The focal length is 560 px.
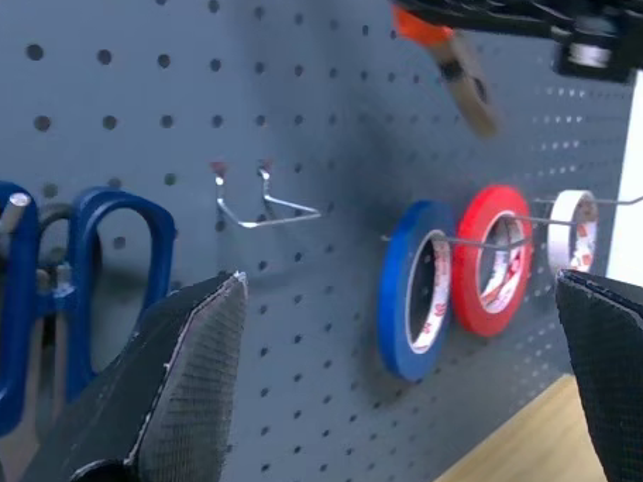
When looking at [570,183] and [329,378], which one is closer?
[329,378]

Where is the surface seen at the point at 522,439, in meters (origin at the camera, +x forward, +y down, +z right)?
(0.490, 0.179, 0.181)

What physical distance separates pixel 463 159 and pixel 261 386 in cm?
22.3

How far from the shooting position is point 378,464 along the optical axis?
420 millimetres

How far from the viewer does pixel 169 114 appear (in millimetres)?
245

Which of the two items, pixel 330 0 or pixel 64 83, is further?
pixel 330 0

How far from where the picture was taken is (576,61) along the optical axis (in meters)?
0.199

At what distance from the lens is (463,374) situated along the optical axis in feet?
1.608

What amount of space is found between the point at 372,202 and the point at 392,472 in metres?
0.226

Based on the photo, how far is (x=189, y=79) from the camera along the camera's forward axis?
0.815 ft

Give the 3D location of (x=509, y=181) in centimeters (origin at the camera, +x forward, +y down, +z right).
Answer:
(47.3, -5.2, 16.3)

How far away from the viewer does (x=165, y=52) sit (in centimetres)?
23.9

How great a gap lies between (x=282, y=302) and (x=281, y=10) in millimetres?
153

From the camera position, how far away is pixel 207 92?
25.5 cm

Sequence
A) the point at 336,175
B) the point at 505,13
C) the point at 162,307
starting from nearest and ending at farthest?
the point at 162,307 < the point at 505,13 < the point at 336,175

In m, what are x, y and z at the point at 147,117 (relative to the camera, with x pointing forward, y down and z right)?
(0.239, -0.052, -0.073)

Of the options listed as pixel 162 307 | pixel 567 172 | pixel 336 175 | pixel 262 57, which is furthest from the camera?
pixel 567 172

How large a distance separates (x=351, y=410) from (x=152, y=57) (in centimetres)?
26.4

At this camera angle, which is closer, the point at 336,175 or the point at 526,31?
the point at 526,31

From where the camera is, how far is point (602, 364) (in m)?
0.085

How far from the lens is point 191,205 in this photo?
0.852 ft

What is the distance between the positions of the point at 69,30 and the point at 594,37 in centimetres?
19.1
